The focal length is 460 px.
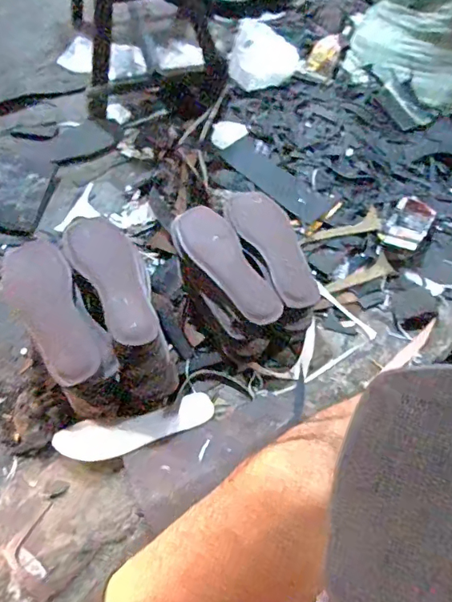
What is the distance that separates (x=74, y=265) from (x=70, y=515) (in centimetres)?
33.8

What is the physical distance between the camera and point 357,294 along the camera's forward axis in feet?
2.666

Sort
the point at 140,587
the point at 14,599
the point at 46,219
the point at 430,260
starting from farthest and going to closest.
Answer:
the point at 46,219, the point at 430,260, the point at 14,599, the point at 140,587

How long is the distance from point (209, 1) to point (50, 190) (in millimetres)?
773

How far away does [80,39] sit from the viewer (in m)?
1.156

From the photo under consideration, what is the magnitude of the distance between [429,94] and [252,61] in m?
0.393

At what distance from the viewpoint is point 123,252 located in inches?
26.53

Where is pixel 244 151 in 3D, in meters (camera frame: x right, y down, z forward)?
(0.037, -0.305, 0.943)

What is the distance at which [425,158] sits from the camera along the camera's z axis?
0.908m

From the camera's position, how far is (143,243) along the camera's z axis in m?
0.884

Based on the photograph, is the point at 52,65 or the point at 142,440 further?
the point at 52,65

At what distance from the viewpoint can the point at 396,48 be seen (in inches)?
39.95

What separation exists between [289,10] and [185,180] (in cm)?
69.4

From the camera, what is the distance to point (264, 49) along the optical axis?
1.056 meters

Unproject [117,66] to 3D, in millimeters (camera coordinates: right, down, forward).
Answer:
(-272, -590, 1158)

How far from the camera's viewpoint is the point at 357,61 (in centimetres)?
110.4

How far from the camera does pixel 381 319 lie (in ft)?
2.535

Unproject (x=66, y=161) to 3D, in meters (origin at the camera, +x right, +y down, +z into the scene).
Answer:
(-0.336, -0.294, 0.973)

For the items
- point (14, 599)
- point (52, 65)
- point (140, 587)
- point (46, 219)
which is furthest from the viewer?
point (52, 65)

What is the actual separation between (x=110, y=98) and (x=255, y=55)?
344 millimetres

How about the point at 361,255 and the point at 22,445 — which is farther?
the point at 361,255

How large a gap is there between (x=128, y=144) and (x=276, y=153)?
0.325 metres
